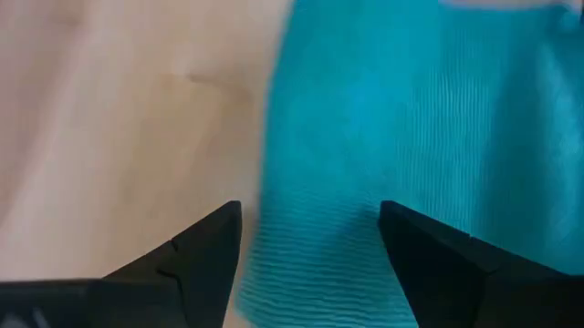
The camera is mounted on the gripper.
<question>Camera distance of pixel <270, 39> (inches)? Leave out the unit.</question>
<answer>5.8</answer>
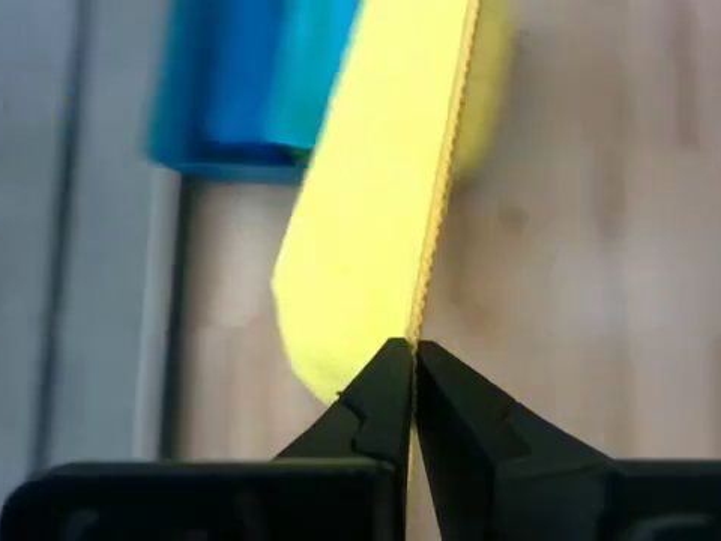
<question>Camera distance of pixel <562, 424> (inches)? Leave out the unit.</question>
<answer>13.3</answer>
